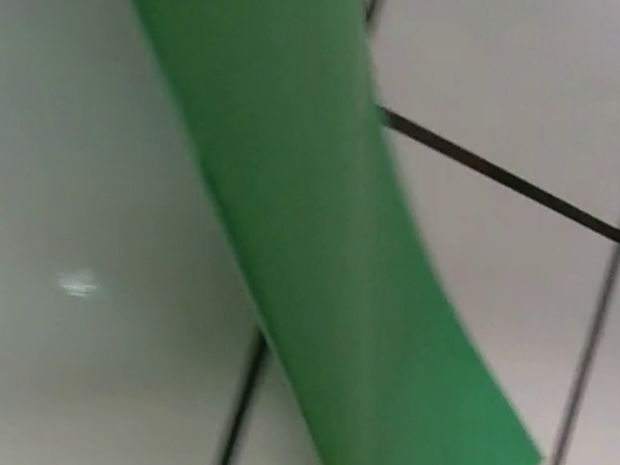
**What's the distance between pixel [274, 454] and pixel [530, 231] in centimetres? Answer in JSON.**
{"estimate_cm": 9.0}

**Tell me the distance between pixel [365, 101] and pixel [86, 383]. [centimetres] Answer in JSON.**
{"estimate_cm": 8.6}

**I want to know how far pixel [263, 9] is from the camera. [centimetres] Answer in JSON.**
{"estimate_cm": 14.2}

